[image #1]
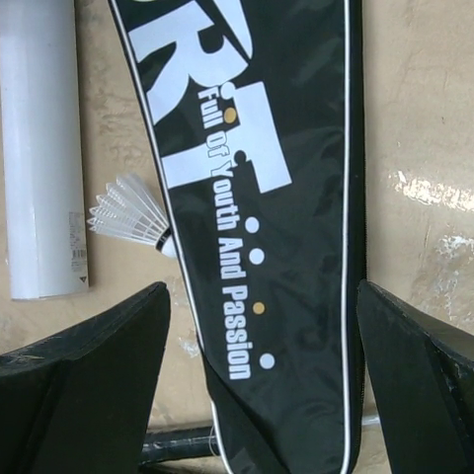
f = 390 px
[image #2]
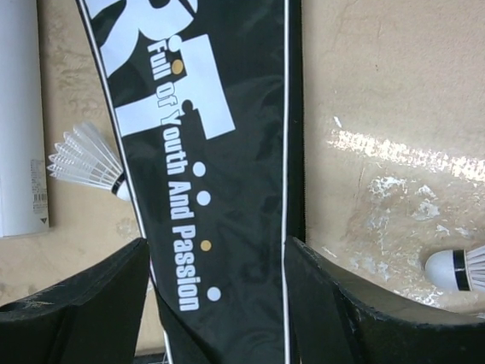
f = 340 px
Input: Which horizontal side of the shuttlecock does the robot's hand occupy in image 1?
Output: right
